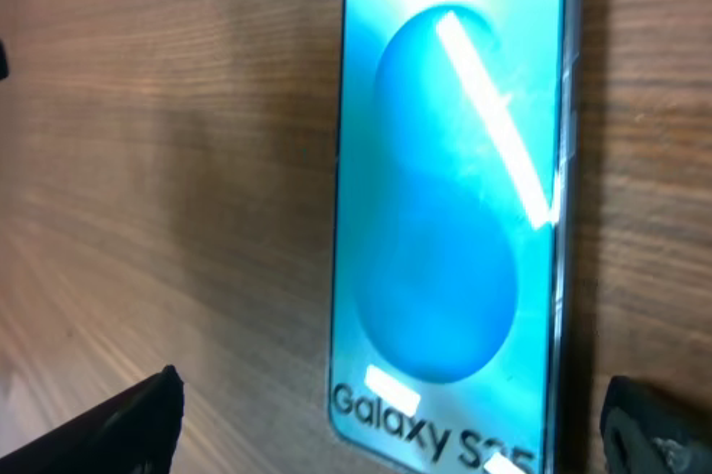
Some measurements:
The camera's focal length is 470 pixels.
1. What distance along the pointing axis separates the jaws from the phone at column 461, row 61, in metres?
Estimated 0.047 m.
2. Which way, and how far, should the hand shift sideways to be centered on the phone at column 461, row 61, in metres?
Looks like 0.016 m to the right.
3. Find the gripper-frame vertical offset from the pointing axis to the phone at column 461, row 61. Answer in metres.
It's 0.060 m up.
